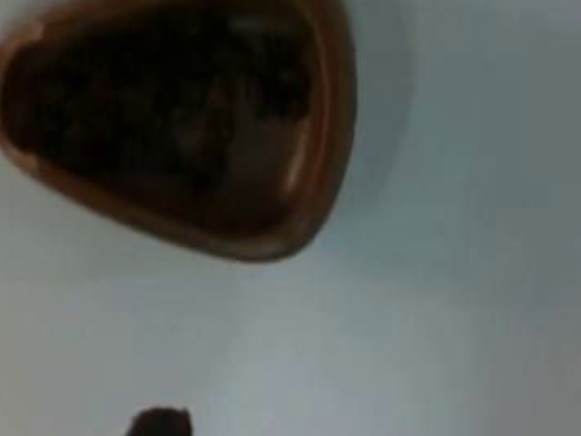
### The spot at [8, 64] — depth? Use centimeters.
It's roughly 25.0 cm from the lens.

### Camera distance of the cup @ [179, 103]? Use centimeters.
26.0 cm or so.

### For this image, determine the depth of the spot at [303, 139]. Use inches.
10.1 in or so.

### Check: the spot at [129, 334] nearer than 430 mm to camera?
yes

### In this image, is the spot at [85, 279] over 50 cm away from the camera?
no

